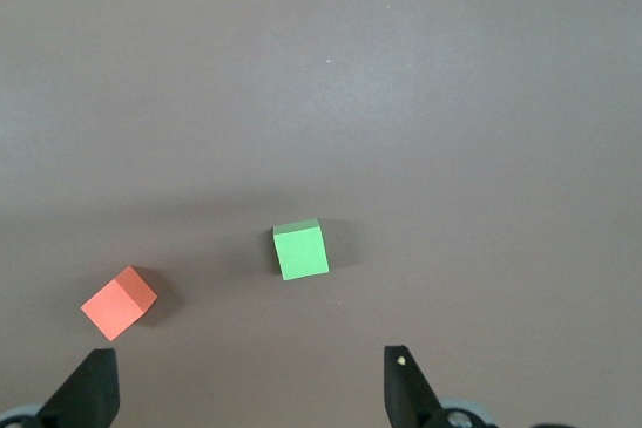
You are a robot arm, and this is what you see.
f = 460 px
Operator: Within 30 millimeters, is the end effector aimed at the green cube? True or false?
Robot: False
